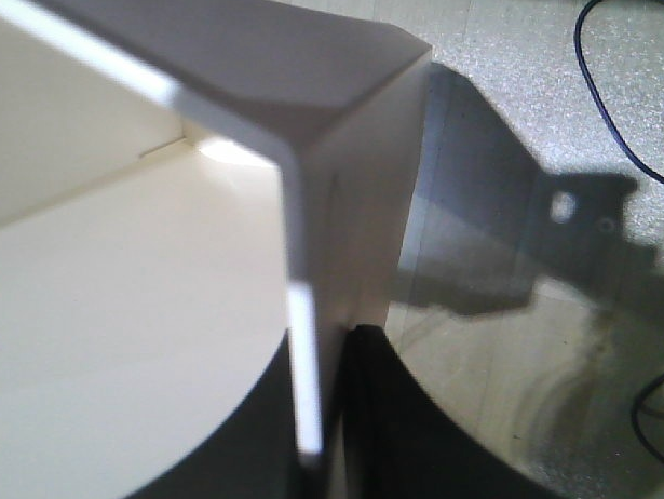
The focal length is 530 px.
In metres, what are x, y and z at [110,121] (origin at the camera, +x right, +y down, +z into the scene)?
(-0.194, -0.113, 0.469)

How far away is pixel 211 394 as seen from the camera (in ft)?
0.986

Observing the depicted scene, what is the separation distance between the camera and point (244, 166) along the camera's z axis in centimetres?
55.2

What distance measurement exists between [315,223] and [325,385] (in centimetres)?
2.9

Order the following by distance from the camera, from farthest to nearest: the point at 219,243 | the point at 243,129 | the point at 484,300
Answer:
the point at 484,300 > the point at 219,243 > the point at 243,129

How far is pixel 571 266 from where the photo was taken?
65.6 cm

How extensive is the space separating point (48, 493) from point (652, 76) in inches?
26.22

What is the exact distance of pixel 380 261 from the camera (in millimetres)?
225

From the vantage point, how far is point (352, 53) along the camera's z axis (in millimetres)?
182

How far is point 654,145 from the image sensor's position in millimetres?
601

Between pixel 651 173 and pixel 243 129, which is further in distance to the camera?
pixel 651 173

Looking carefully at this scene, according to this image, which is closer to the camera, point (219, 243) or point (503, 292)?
point (219, 243)

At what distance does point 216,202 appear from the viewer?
475 mm

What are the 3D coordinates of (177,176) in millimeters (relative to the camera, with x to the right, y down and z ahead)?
(-146, -69, 506)

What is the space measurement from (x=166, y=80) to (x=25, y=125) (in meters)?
0.364

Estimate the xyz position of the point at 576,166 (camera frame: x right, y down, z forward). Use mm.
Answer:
(289, -98, 634)

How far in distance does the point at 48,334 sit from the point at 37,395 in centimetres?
5.0

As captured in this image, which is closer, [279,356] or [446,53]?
[279,356]

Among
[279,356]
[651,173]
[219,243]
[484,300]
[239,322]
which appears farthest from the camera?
[484,300]

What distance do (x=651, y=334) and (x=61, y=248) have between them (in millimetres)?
635

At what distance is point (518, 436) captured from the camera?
72.1 centimetres

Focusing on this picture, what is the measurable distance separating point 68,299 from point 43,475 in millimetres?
121

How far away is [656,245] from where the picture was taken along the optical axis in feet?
2.041
